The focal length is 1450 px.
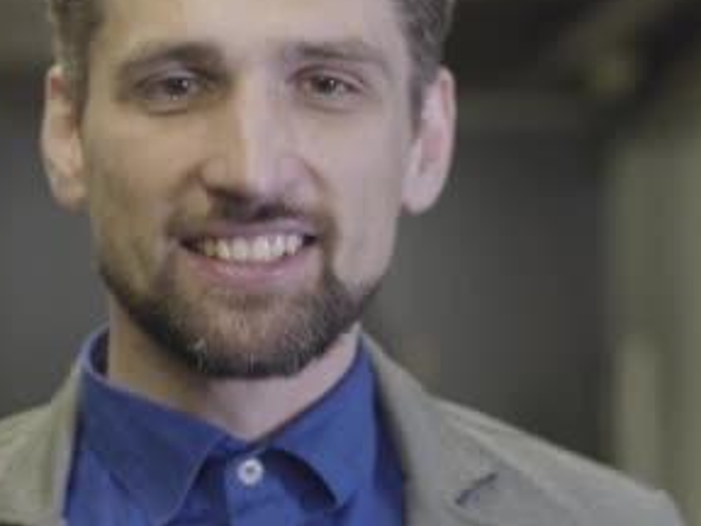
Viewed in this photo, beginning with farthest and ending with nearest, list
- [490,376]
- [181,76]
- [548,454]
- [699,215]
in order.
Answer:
[490,376]
[699,215]
[548,454]
[181,76]

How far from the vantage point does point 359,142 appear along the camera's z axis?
4.04 ft

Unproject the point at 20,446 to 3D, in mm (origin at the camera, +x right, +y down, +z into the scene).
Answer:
(-312, 174, 1352)

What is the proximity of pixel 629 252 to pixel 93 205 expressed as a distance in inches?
236

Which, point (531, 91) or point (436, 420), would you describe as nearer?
point (436, 420)

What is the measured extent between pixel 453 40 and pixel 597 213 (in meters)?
1.13

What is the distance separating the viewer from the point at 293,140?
1.20 m

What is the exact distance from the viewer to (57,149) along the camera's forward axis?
134 cm

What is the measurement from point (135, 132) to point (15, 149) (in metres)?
5.85

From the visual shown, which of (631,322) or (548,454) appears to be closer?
(548,454)

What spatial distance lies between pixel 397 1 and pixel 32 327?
573 cm

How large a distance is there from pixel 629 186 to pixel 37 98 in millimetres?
2936

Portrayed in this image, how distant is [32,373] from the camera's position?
7197 millimetres

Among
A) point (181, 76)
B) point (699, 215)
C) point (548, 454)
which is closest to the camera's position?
point (181, 76)

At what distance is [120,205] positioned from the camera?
4.01 ft

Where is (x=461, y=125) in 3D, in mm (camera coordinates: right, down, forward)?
(546, -681, 7244)

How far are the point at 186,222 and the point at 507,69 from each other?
6.30 metres

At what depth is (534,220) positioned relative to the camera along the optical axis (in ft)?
24.0

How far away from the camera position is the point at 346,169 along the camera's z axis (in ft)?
4.02

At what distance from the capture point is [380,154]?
4.10 ft

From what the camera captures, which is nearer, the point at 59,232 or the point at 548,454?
the point at 548,454

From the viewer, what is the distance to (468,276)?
729cm

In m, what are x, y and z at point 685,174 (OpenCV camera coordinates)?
(1.41, -0.37, 6.23)
